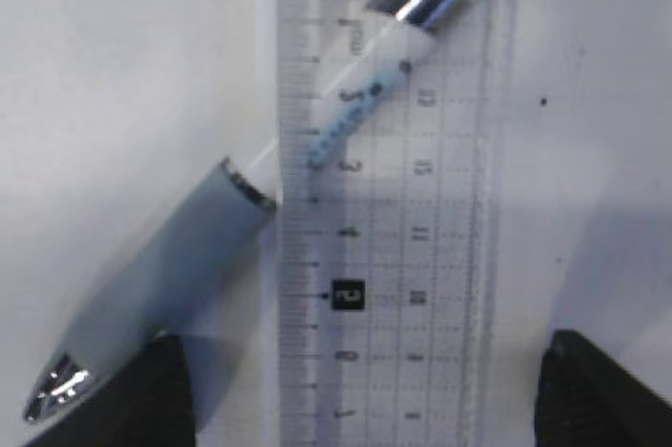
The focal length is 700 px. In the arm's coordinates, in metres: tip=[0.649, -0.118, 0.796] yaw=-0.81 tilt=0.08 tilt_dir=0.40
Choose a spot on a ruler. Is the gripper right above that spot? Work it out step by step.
Ruler: at (385, 230)
Going straight down, the gripper lands at: (361, 353)
Gap right in the image: about 0.003 m
Gap up in the image: about 0.026 m
Image right, in the arm's axes = (cos(yaw), sin(yaw)) = (cos(-0.81), sin(-0.81)) = (0.689, -0.724)
Image up, in the arm's axes = (-sin(yaw), cos(yaw)) = (0.724, 0.689)
Move = gap right * image right + gap up * image up = 0.003 * (0.689, -0.724) + 0.026 * (0.724, 0.689) = (0.021, 0.016) m
Goal = tip + move = (0.649, -0.118) + (0.021, 0.016) = (0.670, -0.102) m
Distance to move = sqrt(0.021^2 + 0.016^2) = 0.026 m
Lined up (within 0.02 m)? 0.026 >= 0.02, so no
